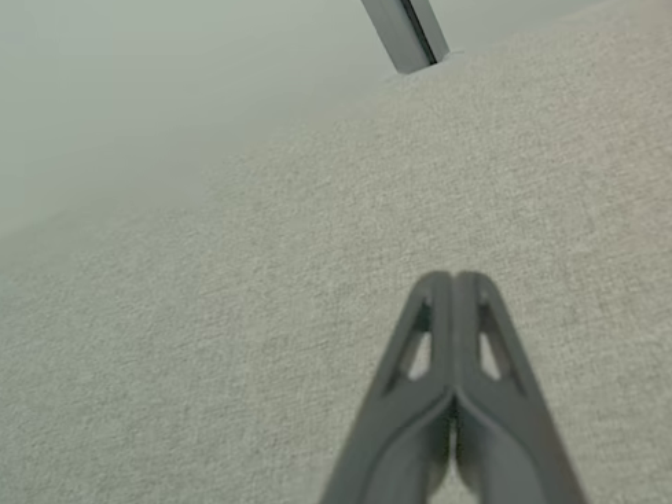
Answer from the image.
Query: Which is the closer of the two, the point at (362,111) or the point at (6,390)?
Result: The point at (6,390)
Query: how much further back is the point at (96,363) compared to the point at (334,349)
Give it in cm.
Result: 7.4 centimeters
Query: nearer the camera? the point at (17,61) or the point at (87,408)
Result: The point at (87,408)
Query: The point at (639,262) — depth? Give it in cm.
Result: 21.1 centimeters
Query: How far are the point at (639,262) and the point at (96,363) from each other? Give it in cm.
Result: 24.2 centimeters
